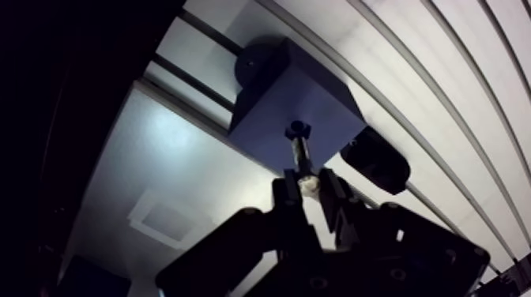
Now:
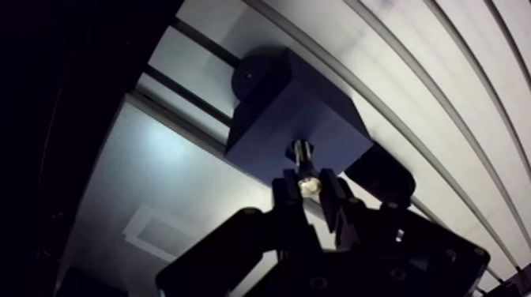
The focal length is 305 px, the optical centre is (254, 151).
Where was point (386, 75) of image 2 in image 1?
[379, 63]
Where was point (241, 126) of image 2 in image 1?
[241, 112]
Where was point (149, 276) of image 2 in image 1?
[152, 265]
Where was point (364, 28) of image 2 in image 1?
[358, 19]
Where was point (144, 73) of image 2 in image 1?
[152, 61]
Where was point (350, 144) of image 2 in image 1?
[345, 126]
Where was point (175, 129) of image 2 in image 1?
[180, 115]
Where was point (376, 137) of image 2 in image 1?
[371, 123]
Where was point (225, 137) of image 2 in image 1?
[228, 121]
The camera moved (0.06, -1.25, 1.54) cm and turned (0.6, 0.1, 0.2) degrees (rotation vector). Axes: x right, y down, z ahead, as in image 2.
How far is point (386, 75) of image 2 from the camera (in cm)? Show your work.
Match in image 1: (379, 63)
Lens distortion: too large to triangulate
Estimated depth ≈ 23.8 cm
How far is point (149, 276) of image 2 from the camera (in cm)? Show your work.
Match in image 1: (152, 265)
Lens distortion: too large to triangulate
Estimated depth ≈ 42.7 cm
